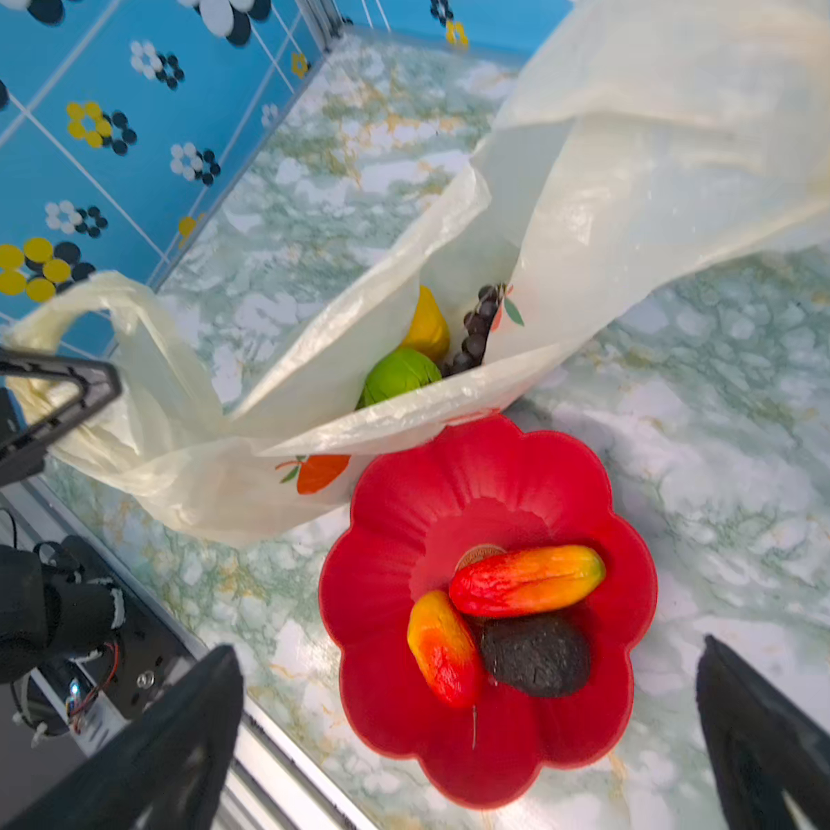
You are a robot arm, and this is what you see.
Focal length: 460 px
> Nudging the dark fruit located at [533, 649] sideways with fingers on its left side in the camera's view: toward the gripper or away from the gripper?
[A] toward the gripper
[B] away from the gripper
[B]
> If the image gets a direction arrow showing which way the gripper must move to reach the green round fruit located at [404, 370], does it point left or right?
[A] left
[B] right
[A]
